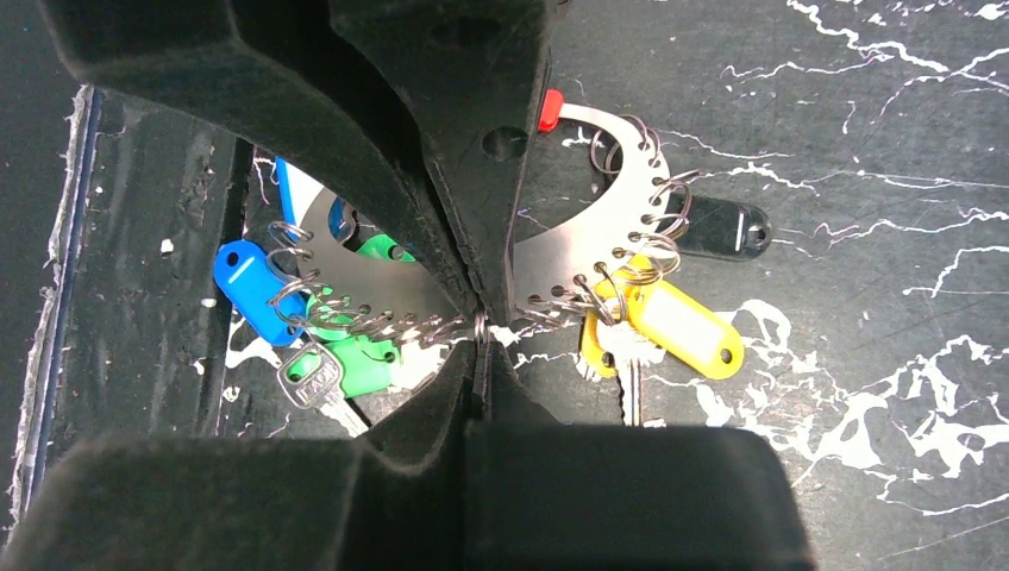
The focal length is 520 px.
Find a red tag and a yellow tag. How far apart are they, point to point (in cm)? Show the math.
Red tag: at (558, 95), depth ≈ 19.9 cm
Yellow tag: at (670, 318), depth ≈ 18.7 cm
Difference in the image plane ≈ 9.4 cm
Depth difference = 19.9 − 18.7 = 1.2 cm
Total distance = √(difference in the image plane² + depth difference²) = √(9.4² + 1.2²) = 9.5 cm
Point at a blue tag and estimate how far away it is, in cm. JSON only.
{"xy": [250, 284], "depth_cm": 19.7}
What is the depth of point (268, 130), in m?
0.07
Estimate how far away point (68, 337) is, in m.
0.21
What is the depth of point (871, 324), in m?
0.19
